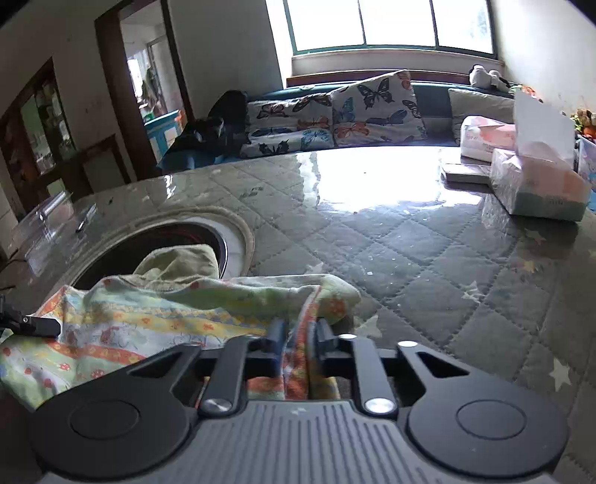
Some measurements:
Give me the depth of the grey star-quilted table cover at 428,260.
Answer:
214 millimeters
Seen from the camera, which is farther off, the point at 117,244 or the point at 309,217?
Answer:
the point at 117,244
Estimate depth: the point at 287,238.
Answer:
271 millimeters
Is it the point at 109,281 or the point at 227,104 that's farther from the camera?
Answer:
the point at 227,104
Which has the larger depth value, the point at 141,156 or the point at 281,22?
Answer:
the point at 141,156
Could you work out the distance between the point at 117,244 and the grey star-quilted table cover at 428,260?
Answer:
398 millimeters
Straight-line distance, the point at 309,217 to the point at 141,156?
Answer:
2723 millimeters
